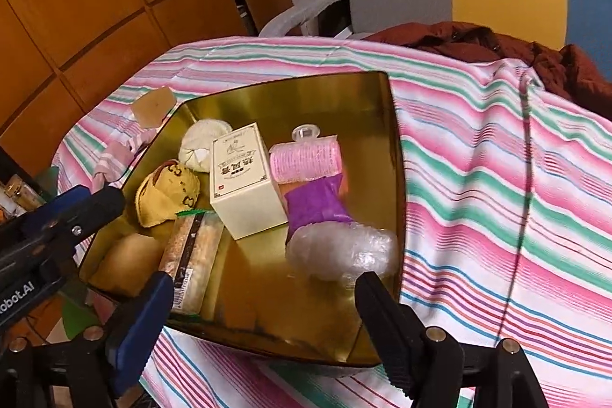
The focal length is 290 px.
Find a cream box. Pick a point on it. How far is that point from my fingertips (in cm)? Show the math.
Where the fingertips would meet: at (265, 275), depth ~ 12.9 cm
Cream box: at (241, 182), depth ~ 22.6 cm
Ahead = object depth - fingertip depth = 22.6 - 12.9 = 9.7 cm
Right of the fingertips ~ -1.8 cm
Down from the fingertips ~ -4.8 cm
Total distance = sqrt(ahead**2 + right**2 + down**2) = sqrt(9.7**2 + (-1.8)**2 + (-4.8)**2) = 11.0 cm
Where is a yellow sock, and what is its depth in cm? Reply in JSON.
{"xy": [166, 196], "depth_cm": 28.1}
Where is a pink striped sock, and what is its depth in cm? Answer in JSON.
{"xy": [119, 154], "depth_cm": 40.0}
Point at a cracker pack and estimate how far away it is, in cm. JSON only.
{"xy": [193, 256], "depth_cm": 23.3}
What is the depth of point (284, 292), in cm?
21.4
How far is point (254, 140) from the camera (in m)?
0.261
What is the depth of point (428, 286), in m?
0.177
